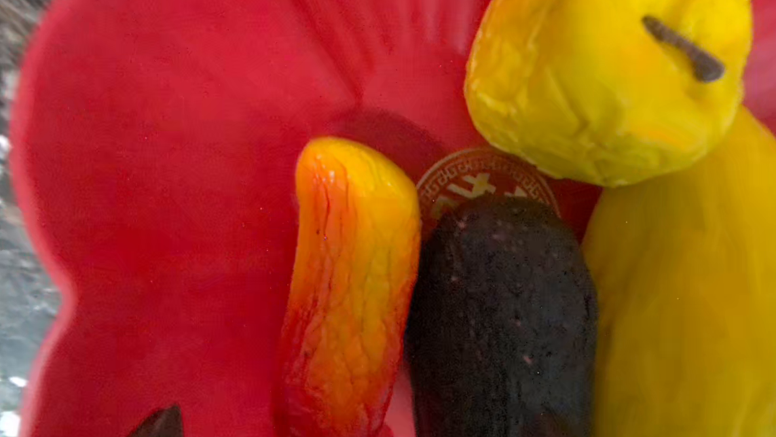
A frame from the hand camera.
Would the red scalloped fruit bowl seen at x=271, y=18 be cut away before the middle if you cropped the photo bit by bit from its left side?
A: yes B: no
A
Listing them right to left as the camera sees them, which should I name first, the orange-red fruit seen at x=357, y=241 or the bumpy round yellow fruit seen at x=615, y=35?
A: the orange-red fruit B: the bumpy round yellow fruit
B
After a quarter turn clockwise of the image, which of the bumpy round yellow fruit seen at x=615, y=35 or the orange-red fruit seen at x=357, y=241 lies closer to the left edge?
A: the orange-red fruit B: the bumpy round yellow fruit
A
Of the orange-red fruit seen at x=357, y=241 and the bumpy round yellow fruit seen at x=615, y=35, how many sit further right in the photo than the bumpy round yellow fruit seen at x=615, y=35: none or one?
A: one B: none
B
